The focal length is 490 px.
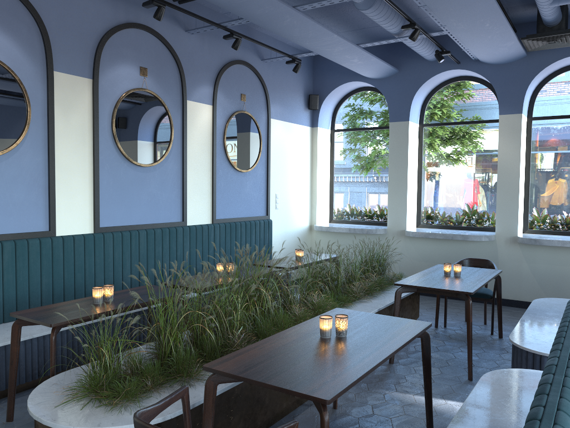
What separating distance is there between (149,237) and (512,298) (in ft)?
16.4

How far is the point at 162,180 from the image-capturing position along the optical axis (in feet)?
18.8

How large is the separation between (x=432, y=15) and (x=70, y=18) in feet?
12.0

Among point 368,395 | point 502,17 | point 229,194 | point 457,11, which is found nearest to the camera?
point 368,395

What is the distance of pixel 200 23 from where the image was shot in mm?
6148

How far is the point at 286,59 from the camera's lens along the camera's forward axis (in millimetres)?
7817

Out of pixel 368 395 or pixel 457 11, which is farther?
pixel 457 11

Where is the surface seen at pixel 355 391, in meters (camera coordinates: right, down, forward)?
(0.57, 1.43, 3.97)

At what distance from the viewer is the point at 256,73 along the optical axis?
23.4ft

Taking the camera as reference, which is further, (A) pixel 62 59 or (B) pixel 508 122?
(B) pixel 508 122

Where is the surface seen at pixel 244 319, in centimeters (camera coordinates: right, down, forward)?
(-31, 80, 375)

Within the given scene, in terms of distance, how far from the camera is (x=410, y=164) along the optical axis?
7.76 m

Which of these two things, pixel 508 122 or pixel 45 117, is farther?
pixel 508 122

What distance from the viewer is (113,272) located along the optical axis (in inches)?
201

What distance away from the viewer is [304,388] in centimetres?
215

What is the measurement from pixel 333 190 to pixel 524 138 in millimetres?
3233

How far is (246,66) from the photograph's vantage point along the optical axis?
22.8 feet

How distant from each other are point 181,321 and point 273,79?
521 centimetres

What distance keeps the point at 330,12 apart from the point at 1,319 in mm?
5107

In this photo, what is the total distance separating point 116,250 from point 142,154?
1100 millimetres

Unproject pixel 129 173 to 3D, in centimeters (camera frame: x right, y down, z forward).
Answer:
(-167, -44, 533)

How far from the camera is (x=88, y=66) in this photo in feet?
15.9

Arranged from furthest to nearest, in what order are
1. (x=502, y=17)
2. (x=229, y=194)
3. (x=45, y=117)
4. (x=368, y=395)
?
(x=229, y=194), (x=502, y=17), (x=45, y=117), (x=368, y=395)
